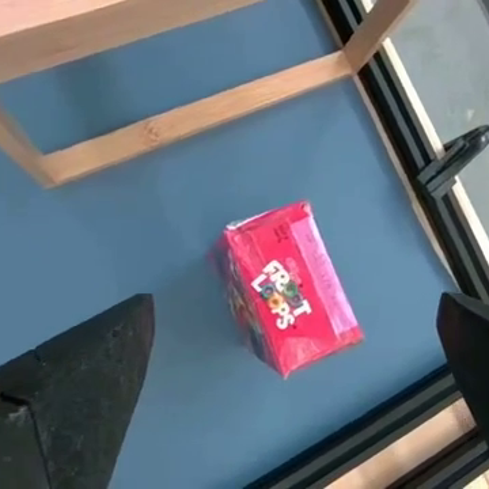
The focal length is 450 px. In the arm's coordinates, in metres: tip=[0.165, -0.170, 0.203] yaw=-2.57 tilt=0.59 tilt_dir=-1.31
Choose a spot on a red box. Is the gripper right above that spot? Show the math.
Red box: pixel (287, 298)
Spot straight below the gripper: (217, 329)
Error right in the picture ≈ 0.019 m
Error up in the picture ≈ 0.013 m
Picture right, in the arm's axes = (cos(yaw), sin(yaw)) = (cos(-2.57), sin(-2.57)) = (-0.841, -0.541)
Picture up, in the arm's axes = (-sin(yaw), cos(yaw)) = (0.541, -0.841)
Move = error right × picture right + error up × picture up = 0.019 × (-0.841, -0.541) + 0.013 × (0.541, -0.841) = (-0.009, -0.021) m
New position = tip + move = (0.165, -0.170) + (-0.009, -0.021) = (0.156, -0.191) m
Distance to move = √((-0.009)² + (-0.021)²) = 0.023 m
Lined up (within 0.02 m)? 0.023 ≥ 0.02, so no
